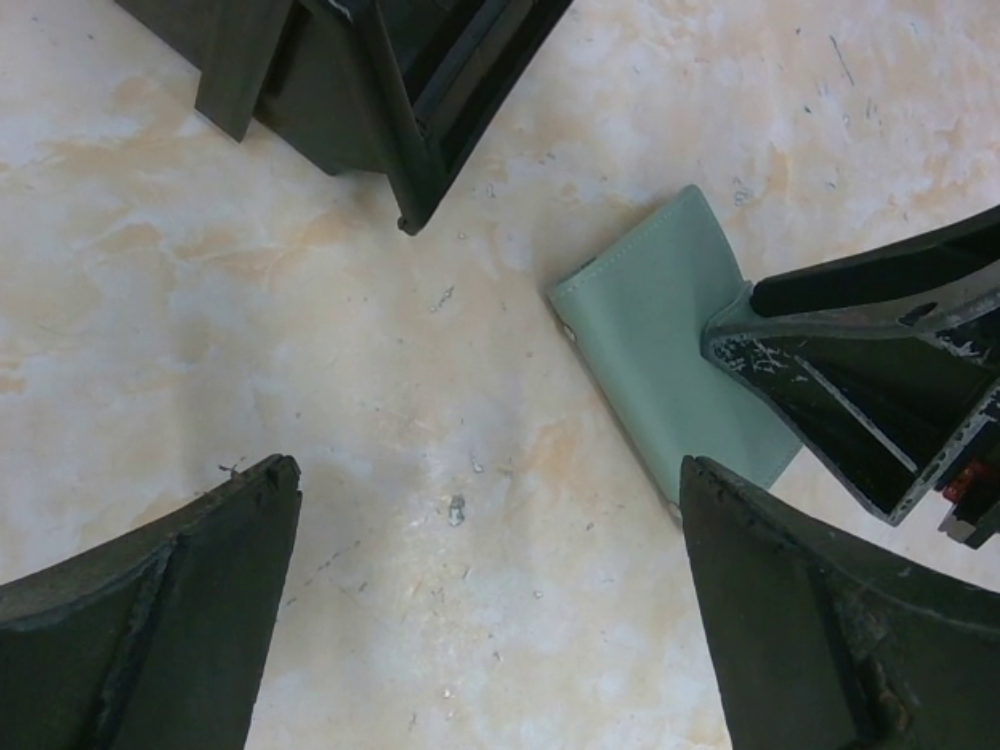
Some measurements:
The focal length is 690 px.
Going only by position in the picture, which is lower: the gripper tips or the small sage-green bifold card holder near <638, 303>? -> the gripper tips
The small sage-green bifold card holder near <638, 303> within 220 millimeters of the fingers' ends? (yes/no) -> yes
